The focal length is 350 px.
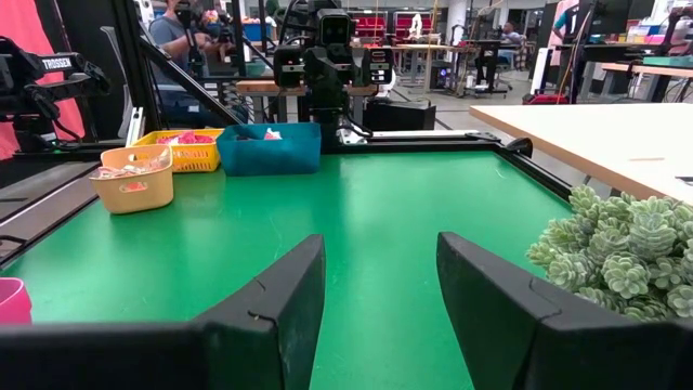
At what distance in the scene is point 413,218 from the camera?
511 mm

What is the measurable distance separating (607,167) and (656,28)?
3.34 meters

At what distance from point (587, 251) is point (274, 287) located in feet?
0.83

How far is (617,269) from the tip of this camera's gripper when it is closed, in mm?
178

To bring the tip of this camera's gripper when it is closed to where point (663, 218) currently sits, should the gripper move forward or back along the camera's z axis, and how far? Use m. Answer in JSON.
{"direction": "forward", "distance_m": 0.094}

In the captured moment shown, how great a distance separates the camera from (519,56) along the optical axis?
446.5 cm

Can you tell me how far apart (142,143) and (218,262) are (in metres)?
0.41

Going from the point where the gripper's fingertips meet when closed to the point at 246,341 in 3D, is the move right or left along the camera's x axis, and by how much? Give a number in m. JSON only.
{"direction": "left", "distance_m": 0.023}

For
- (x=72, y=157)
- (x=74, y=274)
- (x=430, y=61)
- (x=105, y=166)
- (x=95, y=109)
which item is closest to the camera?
(x=74, y=274)

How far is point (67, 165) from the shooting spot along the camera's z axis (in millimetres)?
746

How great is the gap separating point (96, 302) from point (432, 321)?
0.33 meters

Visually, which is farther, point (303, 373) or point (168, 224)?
point (168, 224)

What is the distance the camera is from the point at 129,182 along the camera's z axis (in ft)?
1.64

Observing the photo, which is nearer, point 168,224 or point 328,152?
point 168,224

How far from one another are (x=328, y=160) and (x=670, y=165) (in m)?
0.64

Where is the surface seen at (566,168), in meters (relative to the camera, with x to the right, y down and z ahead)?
(0.466, -0.050, 0.736)

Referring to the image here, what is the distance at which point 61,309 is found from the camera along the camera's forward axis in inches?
13.25

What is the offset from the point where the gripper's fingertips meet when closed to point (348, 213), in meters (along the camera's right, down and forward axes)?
(-0.008, 0.014, 0.413)

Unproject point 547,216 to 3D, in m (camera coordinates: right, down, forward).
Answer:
(0.297, 0.035, 0.515)

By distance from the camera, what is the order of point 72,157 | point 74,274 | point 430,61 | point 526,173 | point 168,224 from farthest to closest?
point 430,61 > point 72,157 > point 526,173 > point 168,224 > point 74,274

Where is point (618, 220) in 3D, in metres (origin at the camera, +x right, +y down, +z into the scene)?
(0.190, 0.020, 0.242)

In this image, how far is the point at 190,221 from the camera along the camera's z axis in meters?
0.50

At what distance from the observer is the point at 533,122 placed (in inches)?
37.17

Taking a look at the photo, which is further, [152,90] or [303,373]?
[152,90]

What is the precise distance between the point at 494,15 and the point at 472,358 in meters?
5.12

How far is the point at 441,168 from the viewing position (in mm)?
709

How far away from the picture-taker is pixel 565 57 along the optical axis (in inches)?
131.60
